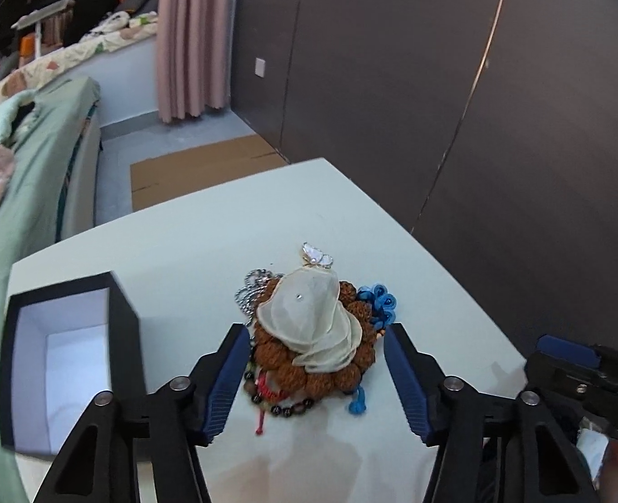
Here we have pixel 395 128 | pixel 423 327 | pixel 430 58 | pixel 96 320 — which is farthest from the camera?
pixel 395 128

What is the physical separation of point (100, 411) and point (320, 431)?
0.142 metres

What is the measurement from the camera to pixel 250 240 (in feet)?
0.866

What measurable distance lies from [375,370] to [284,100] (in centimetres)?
113.7

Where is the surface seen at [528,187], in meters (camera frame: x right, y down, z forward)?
(0.433, -0.128, 0.415)

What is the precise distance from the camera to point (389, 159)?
0.721 meters

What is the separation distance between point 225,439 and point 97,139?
1488 mm

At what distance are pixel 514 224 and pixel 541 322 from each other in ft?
0.767

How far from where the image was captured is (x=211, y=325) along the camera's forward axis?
20.1 cm

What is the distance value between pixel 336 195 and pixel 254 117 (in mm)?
1252

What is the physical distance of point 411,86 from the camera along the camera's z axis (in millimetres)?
564

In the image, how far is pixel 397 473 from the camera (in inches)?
5.34

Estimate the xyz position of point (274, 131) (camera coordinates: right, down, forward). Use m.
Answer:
(-0.166, -0.564, 1.222)

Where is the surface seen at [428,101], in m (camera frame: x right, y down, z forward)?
(0.277, -0.352, 0.545)

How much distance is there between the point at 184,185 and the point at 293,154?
473 millimetres

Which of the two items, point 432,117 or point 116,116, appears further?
point 116,116

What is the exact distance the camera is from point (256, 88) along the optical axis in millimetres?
1221

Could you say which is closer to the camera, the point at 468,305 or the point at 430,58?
the point at 468,305

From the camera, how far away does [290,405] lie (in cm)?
16.6

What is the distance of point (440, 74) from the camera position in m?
0.485

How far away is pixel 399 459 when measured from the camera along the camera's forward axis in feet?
0.470

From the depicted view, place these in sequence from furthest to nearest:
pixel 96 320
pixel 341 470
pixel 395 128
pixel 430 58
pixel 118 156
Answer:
pixel 118 156
pixel 395 128
pixel 430 58
pixel 96 320
pixel 341 470

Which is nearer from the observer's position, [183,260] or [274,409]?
[274,409]
